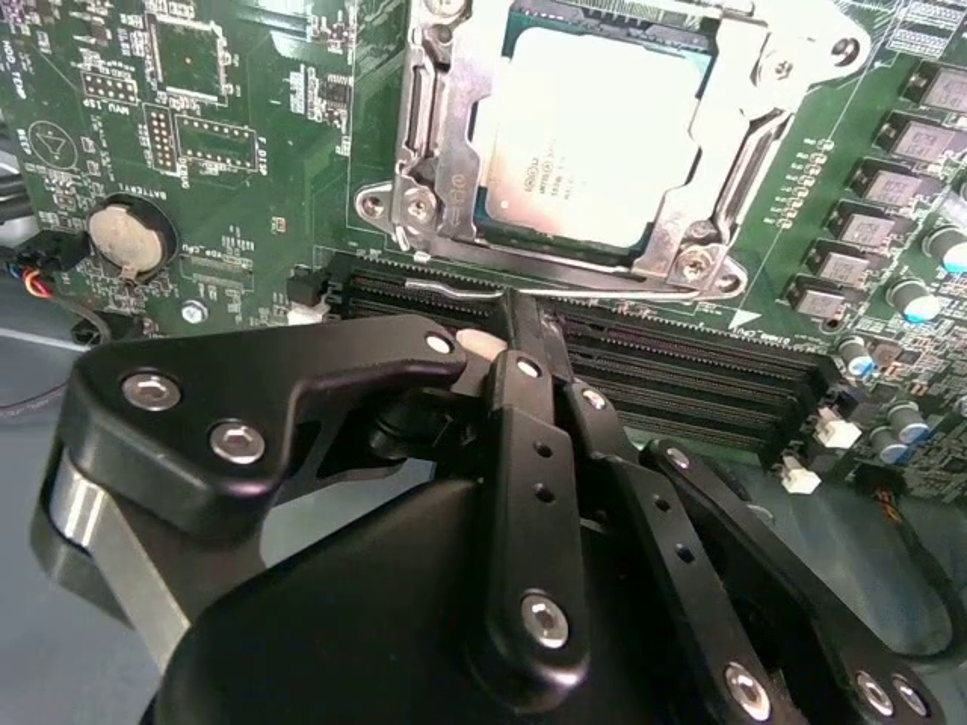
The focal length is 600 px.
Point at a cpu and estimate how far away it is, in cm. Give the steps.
Location: (596, 135)
Edges: (492, 118), (693, 159)
Size in pixels = √((693 - 492)² + (159 - 118)²) = 205 px
Actual size ≈ 4.6 cm
Distance from the camera = focal length × actual size / size in pixels = 600 × 4.6 / 205 = 13.5 cm
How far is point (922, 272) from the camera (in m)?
0.150
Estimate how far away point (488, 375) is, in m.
0.119
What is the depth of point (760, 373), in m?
0.173
